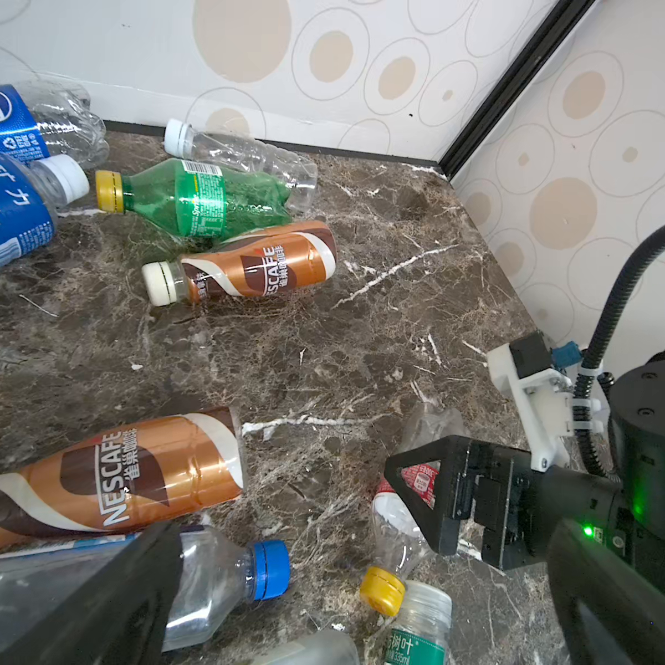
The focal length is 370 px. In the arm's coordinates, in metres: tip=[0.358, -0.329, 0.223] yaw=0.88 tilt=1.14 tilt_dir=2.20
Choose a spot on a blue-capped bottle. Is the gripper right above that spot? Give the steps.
Blue-capped bottle: pixel (205, 581)
Going straight down, the gripper lands at: (224, 582)
Error right in the image ≈ -0.011 m
Error up in the image ≈ 0.000 m
Image right, in the arm's axes = (cos(yaw), sin(yaw)) = (cos(0.88), sin(0.88)) = (0.637, 0.771)
Image up, in the arm's axes = (-sin(yaw), cos(yaw)) = (-0.771, 0.637)
Move = error right × image right + error up × image up = -0.011 × (0.637, 0.771) + 0.000 × (-0.771, 0.637) = (-0.007, -0.008) m
New position = tip + move = (0.358, -0.329) + (-0.007, -0.008) = (0.351, -0.337) m
Length of the move = √((-0.007)² + (-0.008)²) = 0.011 m
Lined up (within 0.02 m)? 0.011 < 0.02, so yes
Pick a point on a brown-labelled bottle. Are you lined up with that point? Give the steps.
Brown-labelled bottle: pixel (95, 476)
Going straight down, the gripper lands at: (224, 582)
Error right in the image ≈ -0.078 m
Error up in the image ≈ 0.044 m
Image right, in the arm's axes = (cos(yaw), sin(yaw)) = (cos(0.88), sin(0.88)) = (0.637, 0.771)
Image up, in the arm's axes = (-sin(yaw), cos(yaw)) = (-0.771, 0.637)
Move = error right × image right + error up × image up = -0.078 × (0.637, 0.771) + 0.044 × (-0.771, 0.637) = (-0.084, -0.032) m
New position = tip + move = (0.358, -0.329) + (-0.084, -0.032) = (0.274, -0.361) m
Length of the move = √((-0.084)² + (-0.032)²) = 0.090 m
Lined up (within 0.02 m)? 0.090 ≥ 0.02, so no
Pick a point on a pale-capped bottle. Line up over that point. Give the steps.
Pale-capped bottle: pixel (420, 605)
Going straight down, the gripper lands at: (224, 582)
Error right in the image ≈ 0.144 m
Error up in the image ≈ -0.011 m
Image right, in the arm's axes = (cos(yaw), sin(yaw)) = (cos(0.88), sin(0.88)) = (0.637, 0.771)
Image up, in the arm's axes = (-sin(yaw), cos(yaw)) = (-0.771, 0.637)
Move = error right × image right + error up × image up = 0.144 × (0.637, 0.771) + (-0.011) × (-0.771, 0.637) = (0.100, 0.104) m
New position = tip + move = (0.358, -0.329) + (0.100, 0.104) = (0.458, -0.225) m
Length of the move = √(0.100² + 0.104²) = 0.144 m
Lined up before moving (within 0.02 m)? 0.144 ≥ 0.02, so no
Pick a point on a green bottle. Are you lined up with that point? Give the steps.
Green bottle: pixel (205, 199)
Going straight down, the gripper lands at: (224, 582)
Error right in the image ≈ -0.070 m
Error up in the image ≈ 0.261 m
Image right, in the arm's axes = (cos(yaw), sin(yaw)) = (cos(0.88), sin(0.88)) = (0.637, 0.771)
Image up, in the arm's axes = (-sin(yaw), cos(yaw)) = (-0.771, 0.637)
Move = error right × image right + error up × image up = -0.070 × (0.637, 0.771) + 0.261 × (-0.771, 0.637) = (-0.246, 0.112) m
New position = tip + move = (0.358, -0.329) + (-0.246, 0.112) = (0.112, -0.217) m
Length of the move = √((-0.246)² + 0.112²) = 0.270 m
Lined up (within 0.02 m)? 0.270 ≥ 0.02, so no
